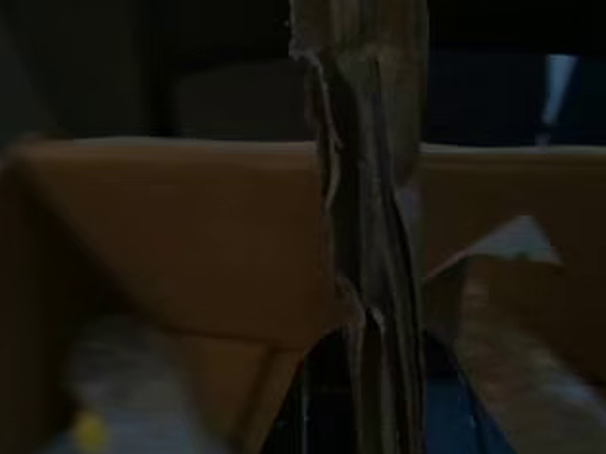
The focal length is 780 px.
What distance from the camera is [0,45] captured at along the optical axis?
86.7cm

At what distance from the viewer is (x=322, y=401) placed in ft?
0.266

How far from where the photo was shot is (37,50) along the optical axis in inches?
34.23

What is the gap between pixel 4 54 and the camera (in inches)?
34.25
